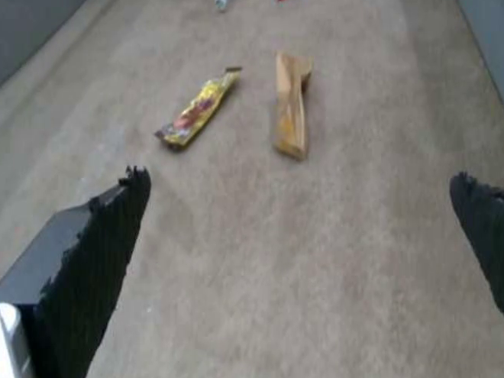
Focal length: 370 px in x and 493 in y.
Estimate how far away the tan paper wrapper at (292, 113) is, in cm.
61.8
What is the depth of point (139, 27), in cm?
113.4
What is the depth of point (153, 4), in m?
1.25
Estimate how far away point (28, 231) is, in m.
0.64
